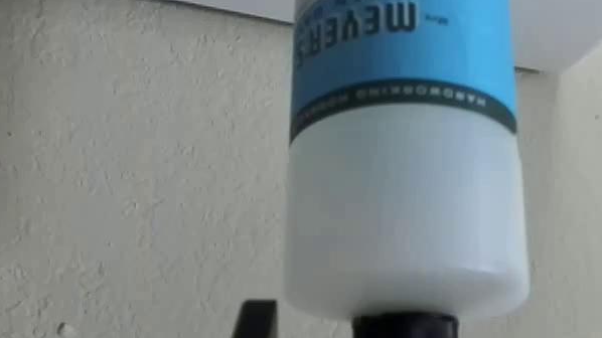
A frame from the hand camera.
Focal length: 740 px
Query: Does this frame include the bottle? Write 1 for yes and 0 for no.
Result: 1
